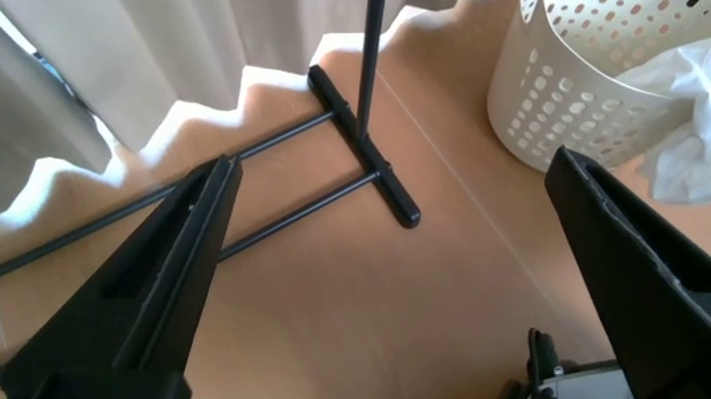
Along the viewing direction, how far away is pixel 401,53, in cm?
102.5 centimeters
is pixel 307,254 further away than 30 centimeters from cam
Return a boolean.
true
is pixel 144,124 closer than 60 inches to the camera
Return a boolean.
true
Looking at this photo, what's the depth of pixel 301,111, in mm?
950 millimeters
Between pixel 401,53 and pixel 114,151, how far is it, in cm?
66.6 centimeters
